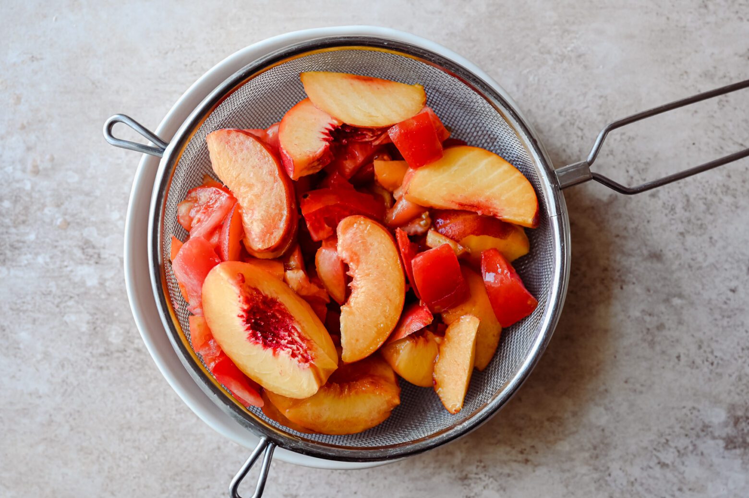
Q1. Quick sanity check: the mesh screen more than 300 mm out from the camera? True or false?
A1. true

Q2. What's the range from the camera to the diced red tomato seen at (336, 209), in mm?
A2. 363

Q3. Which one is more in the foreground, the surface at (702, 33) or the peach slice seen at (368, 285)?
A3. peach slice seen at (368, 285)

